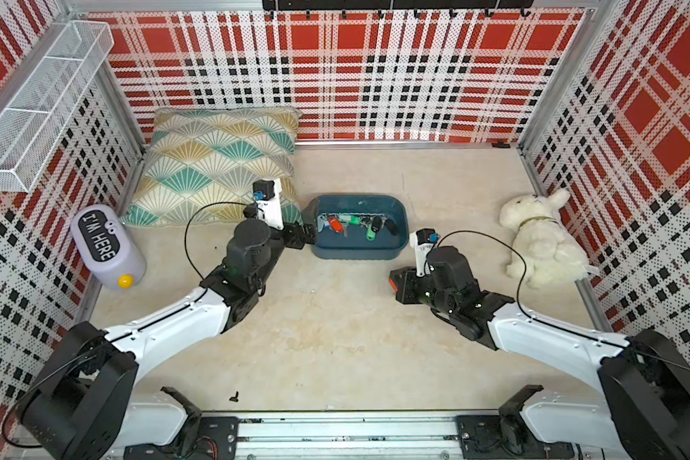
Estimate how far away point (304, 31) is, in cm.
100.5
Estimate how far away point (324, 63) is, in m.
1.08
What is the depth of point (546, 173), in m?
1.19
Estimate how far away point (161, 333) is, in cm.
50.3
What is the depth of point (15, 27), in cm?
77.9
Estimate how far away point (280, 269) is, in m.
0.97
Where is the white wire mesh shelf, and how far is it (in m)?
(11, 151), 0.703 m
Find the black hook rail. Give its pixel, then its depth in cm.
(488, 3), 93.4 cm
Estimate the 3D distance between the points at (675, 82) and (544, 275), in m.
0.45
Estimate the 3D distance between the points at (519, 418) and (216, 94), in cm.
100.9
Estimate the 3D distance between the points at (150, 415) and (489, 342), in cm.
50.2
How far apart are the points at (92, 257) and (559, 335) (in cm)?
86.9
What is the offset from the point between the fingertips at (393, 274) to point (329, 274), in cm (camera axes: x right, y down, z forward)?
-13.8, 1.7, 7.6
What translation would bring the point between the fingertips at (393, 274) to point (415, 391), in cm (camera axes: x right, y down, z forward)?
2.8, 21.1, -8.7
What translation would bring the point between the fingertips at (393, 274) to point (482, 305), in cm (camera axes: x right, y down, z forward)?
9.8, -0.4, -23.6
